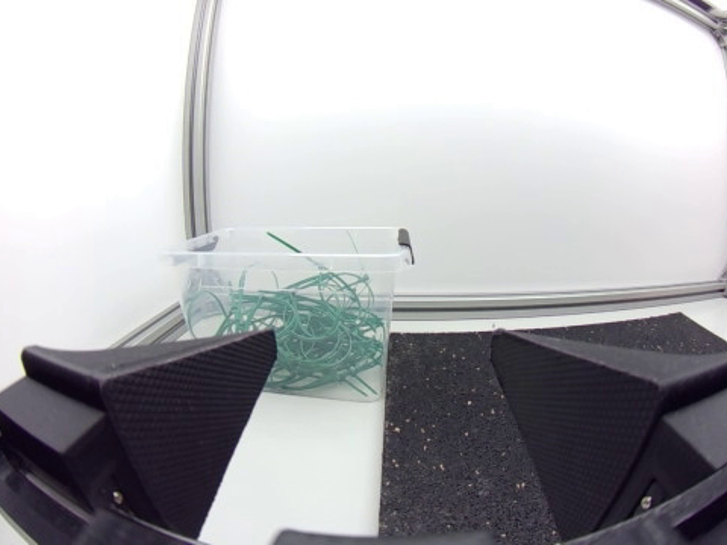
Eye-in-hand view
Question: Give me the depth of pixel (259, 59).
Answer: Somewhere near 0.541 meters.

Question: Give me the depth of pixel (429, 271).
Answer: Somewhere near 0.628 meters.

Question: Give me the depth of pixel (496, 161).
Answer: Somewhere near 0.562 meters.

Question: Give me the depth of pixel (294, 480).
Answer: Somewhere near 0.253 meters.

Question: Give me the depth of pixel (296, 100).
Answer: Somewhere near 0.560 meters.

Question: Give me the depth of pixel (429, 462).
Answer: Somewhere near 0.261 meters.

